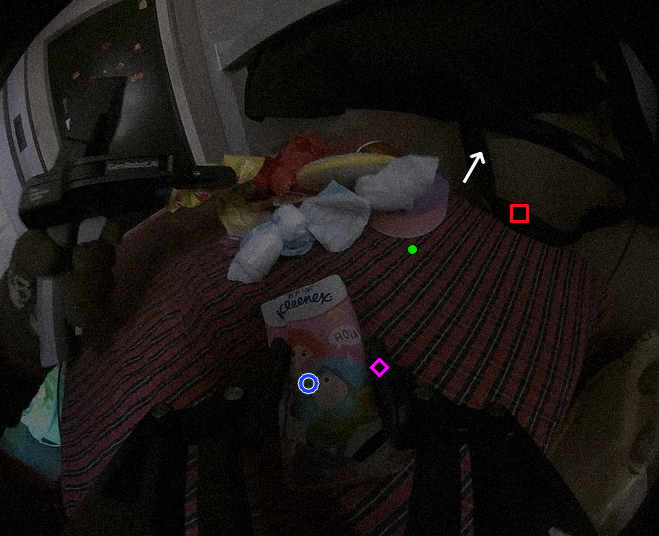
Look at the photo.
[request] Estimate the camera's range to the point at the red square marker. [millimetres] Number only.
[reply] 209
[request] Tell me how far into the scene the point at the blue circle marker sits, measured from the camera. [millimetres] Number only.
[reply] 103
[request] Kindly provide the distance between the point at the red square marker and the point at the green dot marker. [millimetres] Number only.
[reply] 142
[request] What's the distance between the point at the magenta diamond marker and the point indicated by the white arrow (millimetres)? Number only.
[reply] 266
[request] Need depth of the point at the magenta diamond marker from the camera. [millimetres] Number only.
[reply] 96
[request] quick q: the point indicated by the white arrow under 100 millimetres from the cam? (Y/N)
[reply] N
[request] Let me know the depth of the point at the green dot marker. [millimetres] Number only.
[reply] 205
